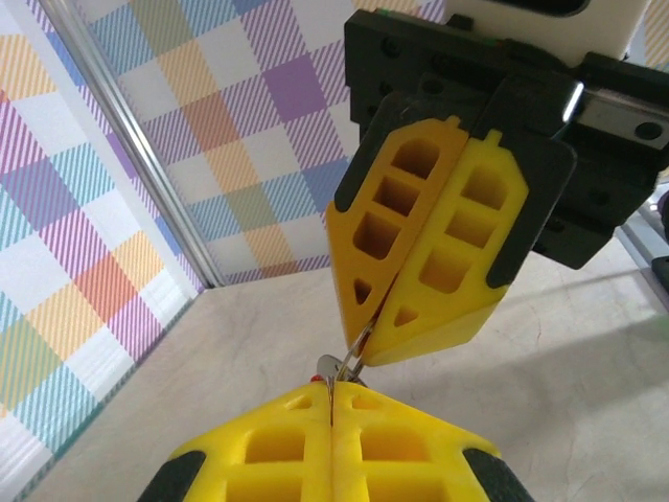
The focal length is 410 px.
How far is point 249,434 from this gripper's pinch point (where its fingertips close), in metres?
0.027

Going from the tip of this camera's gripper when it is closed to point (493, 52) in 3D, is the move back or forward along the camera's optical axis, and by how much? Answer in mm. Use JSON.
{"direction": "forward", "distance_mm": 19}

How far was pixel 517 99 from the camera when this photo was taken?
104 millimetres

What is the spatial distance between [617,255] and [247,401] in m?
0.481

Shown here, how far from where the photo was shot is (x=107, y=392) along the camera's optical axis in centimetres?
64.9

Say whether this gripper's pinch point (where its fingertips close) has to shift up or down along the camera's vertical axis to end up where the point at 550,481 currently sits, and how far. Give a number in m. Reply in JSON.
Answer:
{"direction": "down", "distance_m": 0.134}

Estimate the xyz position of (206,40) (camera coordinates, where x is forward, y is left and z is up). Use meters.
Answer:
(0.675, 0.202, 0.351)

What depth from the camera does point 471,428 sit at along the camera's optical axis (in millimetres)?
360

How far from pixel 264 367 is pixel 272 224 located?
1.144ft

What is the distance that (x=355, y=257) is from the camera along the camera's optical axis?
0.343 feet

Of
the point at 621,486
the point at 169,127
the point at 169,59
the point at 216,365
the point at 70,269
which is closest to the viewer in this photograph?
the point at 621,486

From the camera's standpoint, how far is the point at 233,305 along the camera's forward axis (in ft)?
2.425

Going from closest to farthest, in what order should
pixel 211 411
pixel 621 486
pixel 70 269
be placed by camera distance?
pixel 621 486
pixel 211 411
pixel 70 269

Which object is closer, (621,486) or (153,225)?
(621,486)

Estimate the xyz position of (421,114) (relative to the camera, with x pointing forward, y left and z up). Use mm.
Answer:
(109, -25, 37)

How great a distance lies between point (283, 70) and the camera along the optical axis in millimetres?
670

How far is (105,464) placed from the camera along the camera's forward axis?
0.490 m

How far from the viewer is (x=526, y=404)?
0.361m

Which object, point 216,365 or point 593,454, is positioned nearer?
point 593,454

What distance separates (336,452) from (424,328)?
43mm

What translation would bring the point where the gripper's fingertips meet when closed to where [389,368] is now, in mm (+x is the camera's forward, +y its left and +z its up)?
(370, -68, -96)

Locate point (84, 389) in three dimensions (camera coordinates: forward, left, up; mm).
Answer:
(616, 370, -208)

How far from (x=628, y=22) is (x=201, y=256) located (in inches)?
33.76

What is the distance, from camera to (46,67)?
2.184ft

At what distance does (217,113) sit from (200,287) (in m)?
0.375

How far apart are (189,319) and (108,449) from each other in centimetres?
27.3
